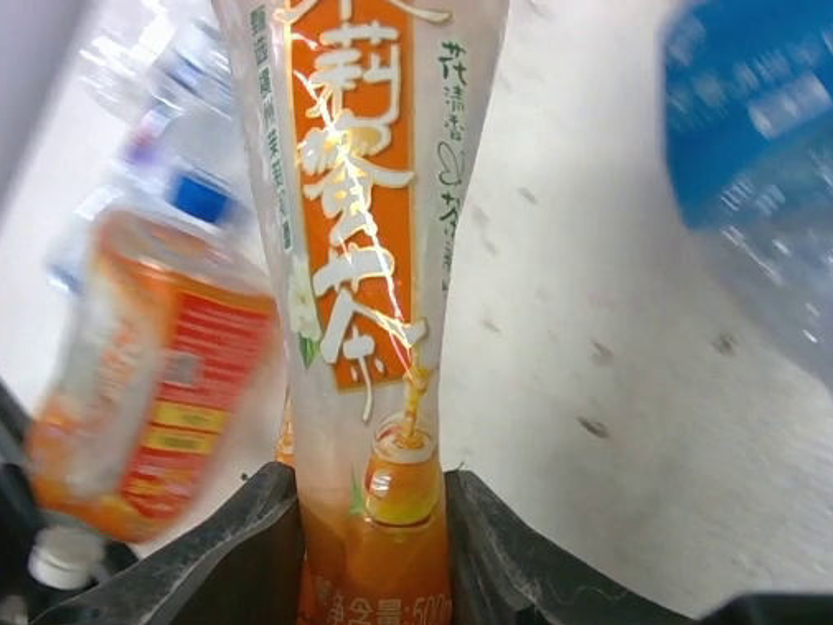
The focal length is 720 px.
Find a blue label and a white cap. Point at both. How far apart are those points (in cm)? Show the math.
Blue label: at (784, 66), depth ≈ 17.5 cm
White cap: at (66, 553), depth ≈ 37.7 cm
Gap across the image ≈ 31.3 cm
Depth gap = 37.7 - 17.5 = 20.2 cm
Straight-line distance = √(gap across the image² + depth gap²) = √(31.3² + 20.2²) = 37.3 cm
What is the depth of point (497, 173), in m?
0.28
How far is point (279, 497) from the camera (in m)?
0.12
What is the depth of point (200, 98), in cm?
38.6
